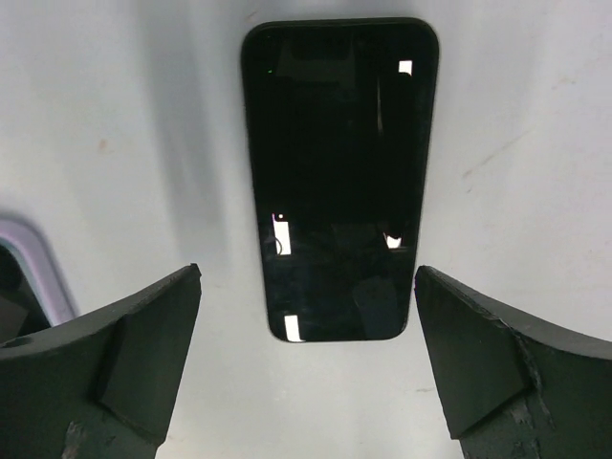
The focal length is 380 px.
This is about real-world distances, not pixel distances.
point-to-point distance the spot at column 66, row 116–the spot at column 103, row 70 ... 2.5 cm
point-to-point distance the spot at column 100, row 422–the spot at column 108, row 428 ... 0.4 cm
point-to-point distance the spot at column 94, row 285–the spot at column 111, row 118 ... 8.6 cm
the spot at column 94, row 285 z distance from camera ... 18.5 cm
